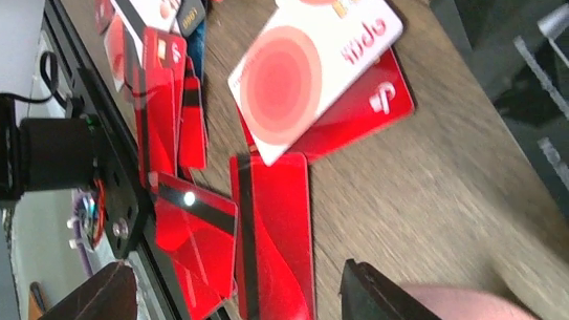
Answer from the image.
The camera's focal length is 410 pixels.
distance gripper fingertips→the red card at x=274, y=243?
approximately 10.0 centimetres
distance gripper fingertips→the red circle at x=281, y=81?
approximately 11.0 centimetres
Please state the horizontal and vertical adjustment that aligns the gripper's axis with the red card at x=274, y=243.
1.7 centimetres to the right, 5.4 centimetres down
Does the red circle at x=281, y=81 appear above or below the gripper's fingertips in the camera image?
above
